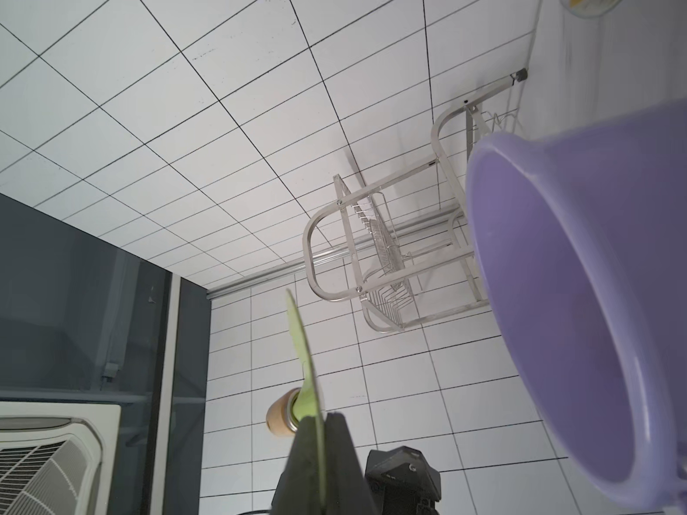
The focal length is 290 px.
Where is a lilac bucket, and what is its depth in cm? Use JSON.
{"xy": [612, 212], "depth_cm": 11.3}
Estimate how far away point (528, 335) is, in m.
0.270
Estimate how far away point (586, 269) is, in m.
0.112
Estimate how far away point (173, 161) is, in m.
0.542
